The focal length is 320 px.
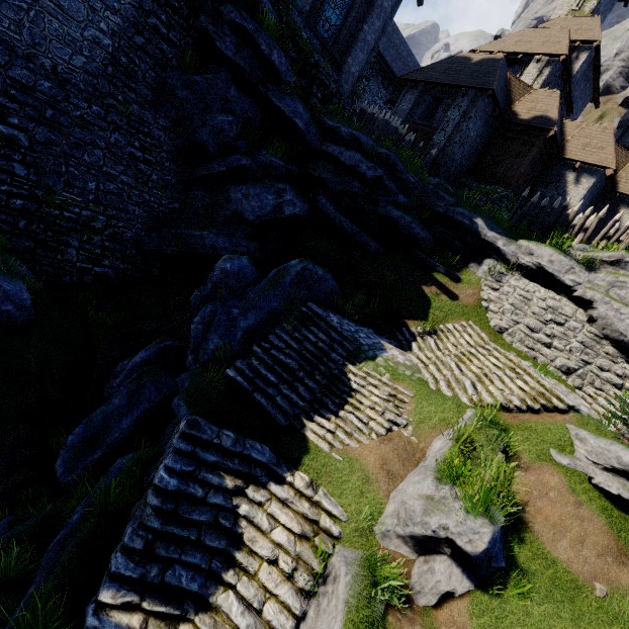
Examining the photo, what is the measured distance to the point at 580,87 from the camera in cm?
2543

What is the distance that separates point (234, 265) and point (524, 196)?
578 inches

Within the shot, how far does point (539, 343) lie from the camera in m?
13.2

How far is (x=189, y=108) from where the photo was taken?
41.0ft

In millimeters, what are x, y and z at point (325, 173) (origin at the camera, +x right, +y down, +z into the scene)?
(459, -6224, 14227)

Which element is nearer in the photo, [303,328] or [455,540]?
[455,540]

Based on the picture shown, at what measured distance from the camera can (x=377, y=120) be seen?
17.0m

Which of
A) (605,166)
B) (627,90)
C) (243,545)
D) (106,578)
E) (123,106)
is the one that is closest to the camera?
(106,578)

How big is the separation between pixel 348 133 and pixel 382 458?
1289 centimetres

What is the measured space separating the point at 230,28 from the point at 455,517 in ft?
52.4

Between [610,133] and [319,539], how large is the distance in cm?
2804

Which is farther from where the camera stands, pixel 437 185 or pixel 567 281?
pixel 437 185

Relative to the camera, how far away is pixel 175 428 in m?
9.06

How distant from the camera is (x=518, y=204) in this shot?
1627 cm

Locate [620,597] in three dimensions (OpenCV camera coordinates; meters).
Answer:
(5.60, 5.17, 5.98)

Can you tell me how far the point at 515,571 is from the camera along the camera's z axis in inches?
245

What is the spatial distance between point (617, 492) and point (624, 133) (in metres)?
38.5

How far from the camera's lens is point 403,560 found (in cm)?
602

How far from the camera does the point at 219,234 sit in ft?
43.4

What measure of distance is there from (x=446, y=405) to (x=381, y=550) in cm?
393

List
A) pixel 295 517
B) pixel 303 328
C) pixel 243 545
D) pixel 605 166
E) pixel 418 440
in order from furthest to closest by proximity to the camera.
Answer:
pixel 605 166 > pixel 303 328 > pixel 418 440 > pixel 295 517 > pixel 243 545

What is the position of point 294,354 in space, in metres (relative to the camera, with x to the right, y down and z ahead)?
(-0.60, 1.20, 9.75)

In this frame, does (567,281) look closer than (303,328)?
No
